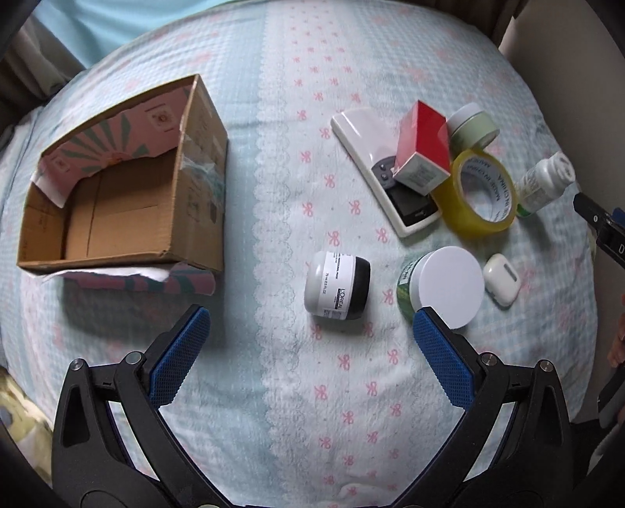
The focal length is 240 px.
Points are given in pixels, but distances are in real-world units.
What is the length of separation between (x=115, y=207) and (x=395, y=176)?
34.8 centimetres

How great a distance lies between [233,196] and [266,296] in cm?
11.3

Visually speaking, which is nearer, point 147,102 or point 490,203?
point 147,102

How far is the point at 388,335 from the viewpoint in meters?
0.21

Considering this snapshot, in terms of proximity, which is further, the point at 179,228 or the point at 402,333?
the point at 402,333

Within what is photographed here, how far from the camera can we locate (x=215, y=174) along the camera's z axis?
219 mm

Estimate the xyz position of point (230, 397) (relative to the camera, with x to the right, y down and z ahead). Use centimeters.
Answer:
(-7.9, 15.1, 19.2)

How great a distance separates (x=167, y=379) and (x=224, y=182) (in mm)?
226

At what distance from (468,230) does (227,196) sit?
10.48 inches

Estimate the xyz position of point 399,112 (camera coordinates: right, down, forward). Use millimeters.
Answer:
(123, -183, 285)

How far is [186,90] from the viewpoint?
0.18m

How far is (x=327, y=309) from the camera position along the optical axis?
177 millimetres

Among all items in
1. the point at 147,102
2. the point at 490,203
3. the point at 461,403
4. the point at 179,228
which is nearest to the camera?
the point at 461,403

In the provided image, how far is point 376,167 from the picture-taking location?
0.24 meters

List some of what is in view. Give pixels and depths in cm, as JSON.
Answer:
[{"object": "red box", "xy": [424, 148], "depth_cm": 18.9}, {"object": "white lid", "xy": [445, 287], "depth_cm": 16.3}, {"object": "open cardboard box", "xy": [117, 207], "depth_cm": 24.4}, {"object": "pale green jar", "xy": [472, 125], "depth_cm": 19.4}]

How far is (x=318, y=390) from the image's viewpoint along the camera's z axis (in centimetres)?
19.6

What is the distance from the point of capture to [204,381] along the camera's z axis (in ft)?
0.64

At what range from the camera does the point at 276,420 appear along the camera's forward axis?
0.19 m
